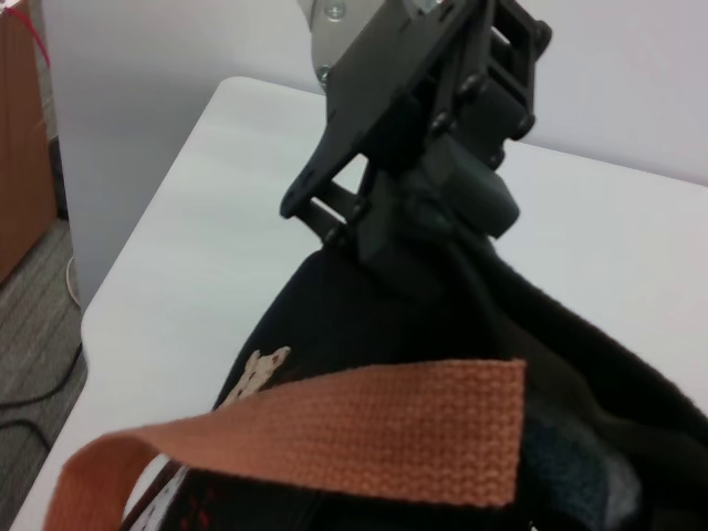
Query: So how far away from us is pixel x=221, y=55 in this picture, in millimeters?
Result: about 724 millimeters
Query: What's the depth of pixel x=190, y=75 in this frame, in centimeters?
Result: about 74.3 centimeters
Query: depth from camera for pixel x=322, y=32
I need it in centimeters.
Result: about 23.8 centimeters
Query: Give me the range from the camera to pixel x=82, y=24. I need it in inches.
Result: about 28.5 inches
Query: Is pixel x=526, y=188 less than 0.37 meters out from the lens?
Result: no
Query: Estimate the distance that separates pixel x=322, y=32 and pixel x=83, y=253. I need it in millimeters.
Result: about 825 millimeters
